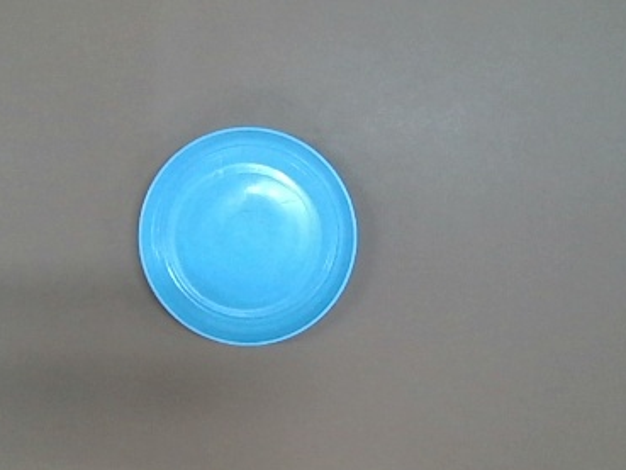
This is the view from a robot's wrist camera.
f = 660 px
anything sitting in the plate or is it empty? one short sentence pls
The plate is empty.
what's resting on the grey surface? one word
Plate
For this image, determine the depth of the point at 34,413. (in inches)
About 24 inches
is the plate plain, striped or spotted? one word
Plain
From where this photo was taken, how far away is the blue plate located at 248,238? (in inches)
About 24 inches
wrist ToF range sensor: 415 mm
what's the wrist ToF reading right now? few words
It reads 415 mm
Estimate how far from the lens the point at 608,448 is. (in inches)
About 26 inches
